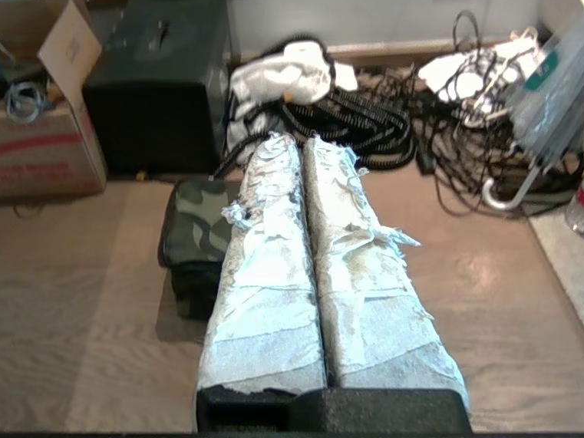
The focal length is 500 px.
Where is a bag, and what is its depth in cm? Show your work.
Location: (196, 233)
Edges: (179, 315), (206, 180)
Size in pixels = √((206 − 179)² + (315 − 180)²) = 138 px
Physical size ≈ 23.9 cm
Distance from the camera = focal length × physical size / size in pixels = 500 × 23.9 / 138 = 86.6 cm
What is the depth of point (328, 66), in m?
1.300
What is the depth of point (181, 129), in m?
1.045
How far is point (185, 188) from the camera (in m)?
0.864
